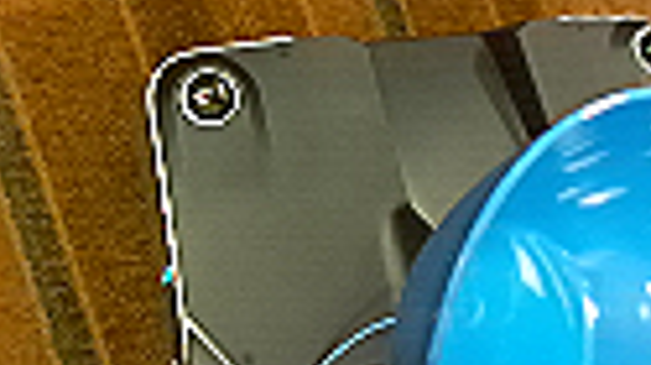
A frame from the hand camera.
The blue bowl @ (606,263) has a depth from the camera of 18.4 cm.
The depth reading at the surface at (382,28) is 82.9 cm.
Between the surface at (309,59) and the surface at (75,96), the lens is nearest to the surface at (309,59).
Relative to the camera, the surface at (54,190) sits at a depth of 65.1 cm.
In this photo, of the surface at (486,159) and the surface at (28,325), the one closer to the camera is the surface at (486,159).
